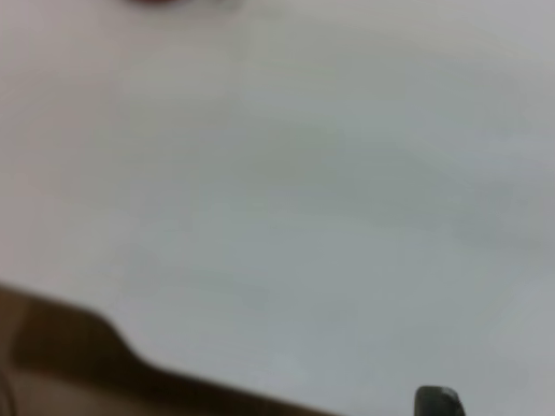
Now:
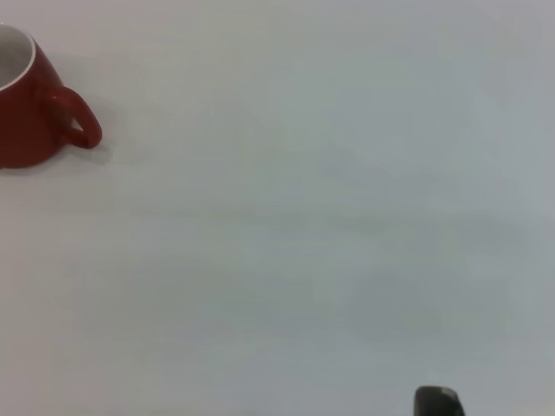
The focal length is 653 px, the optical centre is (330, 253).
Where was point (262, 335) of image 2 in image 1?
[364, 232]
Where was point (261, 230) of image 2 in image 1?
[381, 120]
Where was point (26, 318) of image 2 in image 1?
[138, 171]
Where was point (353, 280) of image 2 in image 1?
[468, 191]
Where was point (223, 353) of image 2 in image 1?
[322, 242]
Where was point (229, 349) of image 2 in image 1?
[329, 240]
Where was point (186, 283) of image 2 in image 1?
[296, 163]
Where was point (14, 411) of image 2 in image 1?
[119, 260]
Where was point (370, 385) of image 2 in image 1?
[465, 304]
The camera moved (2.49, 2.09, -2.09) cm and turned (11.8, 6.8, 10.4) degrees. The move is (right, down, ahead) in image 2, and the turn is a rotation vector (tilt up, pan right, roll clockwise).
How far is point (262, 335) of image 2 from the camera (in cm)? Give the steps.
Same point in image 1: (364, 232)
Lens distortion: small
With the camera's turn undone = (364, 232) rotated by (-11.8, -6.8, -10.4) degrees = (294, 368)
Shift in y = 368 - 335 = 33 px
Pixels from centre = 368 - 253 = 115 px
Depth = (focal length · move down - pixels from centre · move ahead) / shift = (653 · 2.09 - 115 · (-2.09)) / 33 = (1364.77 - (-240.35)) / 33 = 1605.12 / 33 = 48.6 cm
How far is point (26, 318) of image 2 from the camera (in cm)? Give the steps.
Same point in image 1: (138, 171)
Lens distortion: small
With the camera's turn undone = (138, 171) rotated by (-11.8, -6.8, -10.4) degrees = (50, 350)
Shift in y = 350 - 318 = 32 px
Pixels from centre = 350 - 253 = 97 px
Depth = (focal length · move down - pixels from centre · move ahead) / shift = (653 · 2.09 - 97 · (-2.09)) / 32 = (1364.77 - (-202.73)) / 32 = 1567.5 / 32 = 49.0 cm
